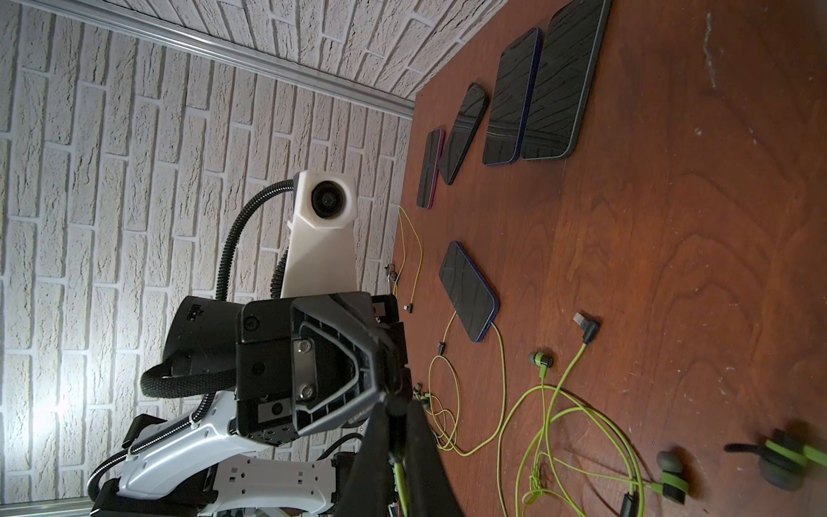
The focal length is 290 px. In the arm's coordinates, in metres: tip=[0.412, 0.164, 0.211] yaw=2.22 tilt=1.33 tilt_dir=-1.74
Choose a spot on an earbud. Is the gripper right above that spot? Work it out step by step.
Earbud: at (539, 358)
Going straight down, the gripper lands at: (745, 399)
Error right in the picture ≈ -0.129 m
Error up in the picture ≈ 0.019 m
Picture right, in the arm's axes = (cos(yaw), sin(yaw)) = (cos(2.22), sin(2.22)) = (-0.605, 0.797)
Picture up, in the arm's axes = (-sin(yaw), cos(yaw)) = (-0.797, -0.605)
Move = error right × picture right + error up × picture up = -0.129 × (-0.605, 0.797) + 0.019 × (-0.797, -0.605) = (0.063, -0.114) m
Target = tip + move = (0.412, 0.164) + (0.063, -0.114) = (0.475, 0.050) m
Length of the move = √(0.063² + (-0.114)²) = 0.130 m
Lined up (within 0.02 m)? 0.130 ≥ 0.02, so no
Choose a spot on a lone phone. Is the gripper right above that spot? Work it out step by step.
Lone phone: at (468, 291)
Going straight down, the gripper lands at: (745, 399)
Error right in the picture ≈ -0.250 m
Error up in the picture ≈ 0.102 m
Picture right, in the arm's axes = (cos(yaw), sin(yaw)) = (cos(2.22), sin(2.22)) = (-0.605, 0.797)
Picture up, in the arm's axes = (-sin(yaw), cos(yaw)) = (-0.797, -0.605)
Move = error right × picture right + error up × picture up = -0.250 × (-0.605, 0.797) + 0.102 × (-0.797, -0.605) = (0.070, -0.261) m
Target = tip + move = (0.412, 0.164) + (0.070, -0.261) = (0.482, -0.097) m
Length of the move = √(0.070² + (-0.261)²) = 0.270 m
Lined up (within 0.02 m)? 0.270 ≥ 0.02, so no
